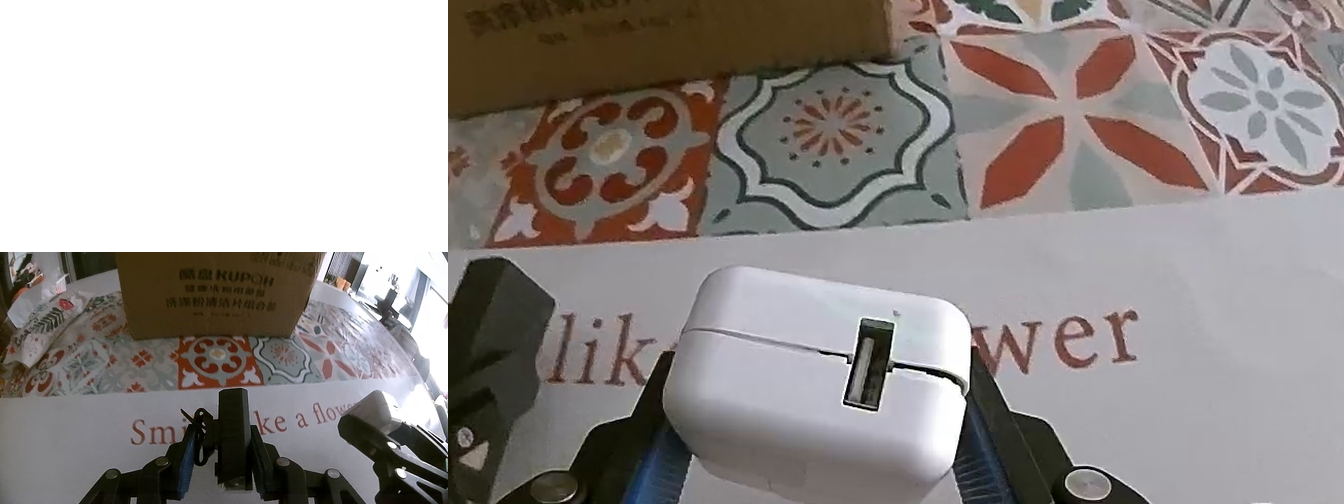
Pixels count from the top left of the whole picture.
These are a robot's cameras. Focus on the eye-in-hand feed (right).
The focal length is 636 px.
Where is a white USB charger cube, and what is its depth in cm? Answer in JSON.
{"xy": [824, 385], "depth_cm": 8.3}
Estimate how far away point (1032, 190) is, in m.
0.201
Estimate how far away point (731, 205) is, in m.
0.218
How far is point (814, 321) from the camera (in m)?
0.089
